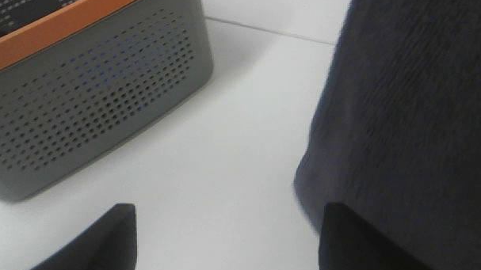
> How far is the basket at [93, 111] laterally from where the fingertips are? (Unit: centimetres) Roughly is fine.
14 cm to the left
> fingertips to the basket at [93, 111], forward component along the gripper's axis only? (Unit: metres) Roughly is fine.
0.32 m
